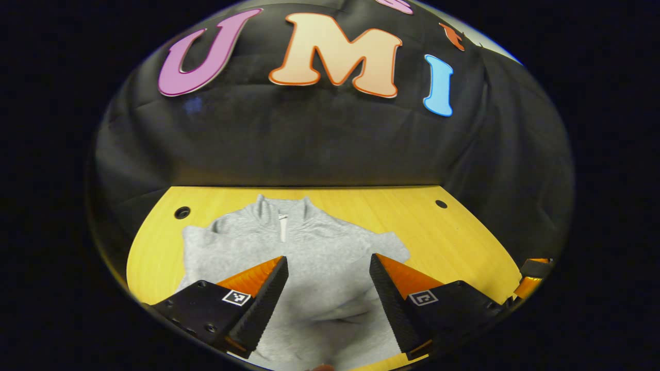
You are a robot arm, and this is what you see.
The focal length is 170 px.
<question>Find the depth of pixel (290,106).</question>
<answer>33.3 centimeters</answer>
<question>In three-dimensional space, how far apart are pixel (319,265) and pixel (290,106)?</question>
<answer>37.6 centimeters</answer>
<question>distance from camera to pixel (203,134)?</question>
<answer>31.0 centimeters</answer>
